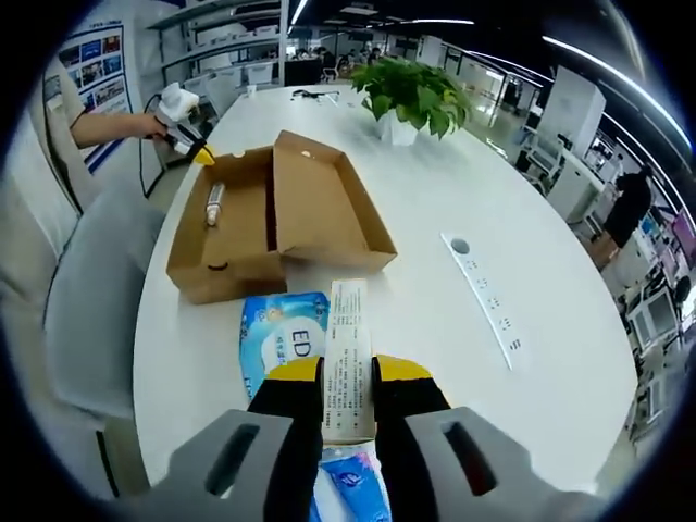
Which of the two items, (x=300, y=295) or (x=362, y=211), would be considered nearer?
(x=300, y=295)

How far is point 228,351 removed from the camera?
0.252 meters

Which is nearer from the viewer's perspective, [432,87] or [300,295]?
[300,295]

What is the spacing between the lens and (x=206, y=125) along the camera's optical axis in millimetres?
1944

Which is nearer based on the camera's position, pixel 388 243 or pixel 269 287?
pixel 269 287

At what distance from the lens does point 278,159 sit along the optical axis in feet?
1.278

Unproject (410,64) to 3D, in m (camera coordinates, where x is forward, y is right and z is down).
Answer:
(0.424, 0.162, -0.504)

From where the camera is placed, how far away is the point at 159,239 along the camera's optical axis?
0.354 m

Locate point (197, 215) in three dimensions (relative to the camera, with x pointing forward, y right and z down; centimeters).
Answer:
(33.4, -26.4, -7.2)

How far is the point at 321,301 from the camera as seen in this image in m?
0.270

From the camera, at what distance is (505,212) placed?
1.637ft

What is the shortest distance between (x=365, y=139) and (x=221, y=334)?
669 millimetres

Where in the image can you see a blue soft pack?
(350, 484)

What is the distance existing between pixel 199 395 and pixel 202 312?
0.401 ft

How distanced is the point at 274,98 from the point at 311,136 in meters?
0.751

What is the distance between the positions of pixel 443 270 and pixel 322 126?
665 mm

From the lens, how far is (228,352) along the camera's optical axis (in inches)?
9.87

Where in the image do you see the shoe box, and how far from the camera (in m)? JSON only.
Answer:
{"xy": [277, 223], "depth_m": 0.277}

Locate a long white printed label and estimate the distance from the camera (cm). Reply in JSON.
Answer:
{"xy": [348, 358], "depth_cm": 11.5}

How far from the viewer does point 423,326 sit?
0.981ft
